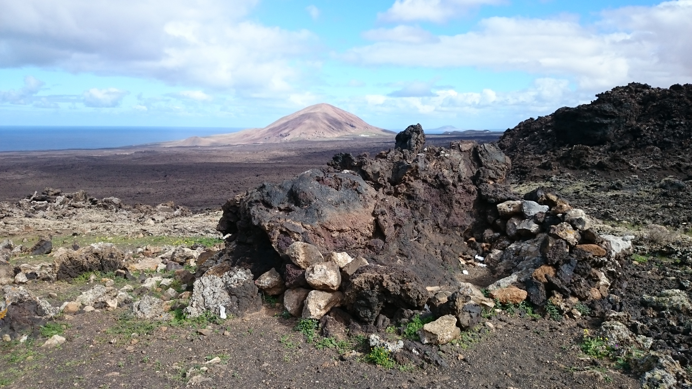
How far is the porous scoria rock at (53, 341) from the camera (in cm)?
601.6
